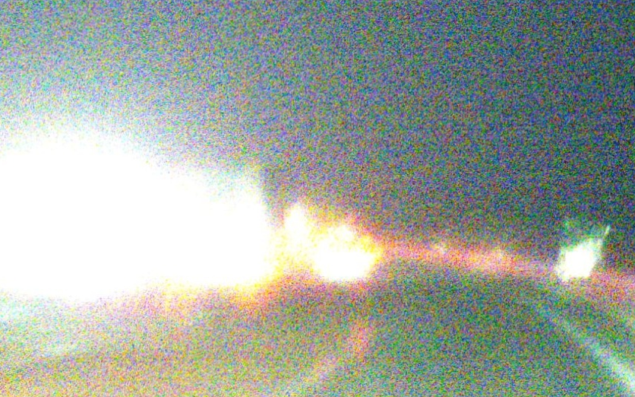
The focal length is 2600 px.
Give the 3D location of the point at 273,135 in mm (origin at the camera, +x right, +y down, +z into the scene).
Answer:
(-1341, -1870, 78516)

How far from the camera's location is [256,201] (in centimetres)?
7855

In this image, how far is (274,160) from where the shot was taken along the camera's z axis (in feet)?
258

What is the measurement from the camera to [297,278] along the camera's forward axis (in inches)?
3095

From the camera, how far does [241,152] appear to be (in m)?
78.6

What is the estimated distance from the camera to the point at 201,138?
78514 mm

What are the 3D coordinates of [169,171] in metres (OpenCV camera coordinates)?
(-4.46, -0.80, 78.62)

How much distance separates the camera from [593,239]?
6581 cm

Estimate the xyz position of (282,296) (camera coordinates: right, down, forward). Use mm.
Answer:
(-1041, 2919, 78647)

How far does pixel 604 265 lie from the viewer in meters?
65.9

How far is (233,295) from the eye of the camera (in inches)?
3101

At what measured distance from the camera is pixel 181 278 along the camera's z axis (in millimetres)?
78813
